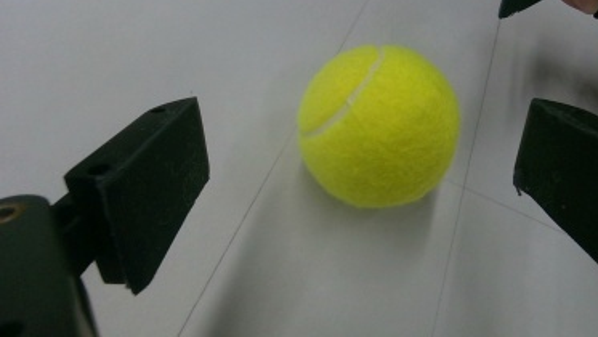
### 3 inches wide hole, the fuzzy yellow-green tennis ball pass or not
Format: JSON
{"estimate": true}

